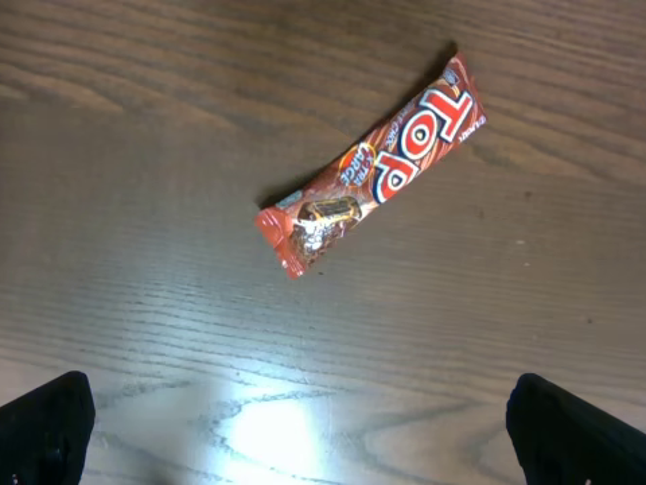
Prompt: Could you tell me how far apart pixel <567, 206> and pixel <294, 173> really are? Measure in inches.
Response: 8.1in

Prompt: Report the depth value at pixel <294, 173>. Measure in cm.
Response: 30.1cm

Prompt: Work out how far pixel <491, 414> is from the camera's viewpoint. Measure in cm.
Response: 35.1cm

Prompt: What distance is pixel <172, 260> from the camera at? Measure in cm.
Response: 29.6cm

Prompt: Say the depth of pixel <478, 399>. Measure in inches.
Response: 13.7in

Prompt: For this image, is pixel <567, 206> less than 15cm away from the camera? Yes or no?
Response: no

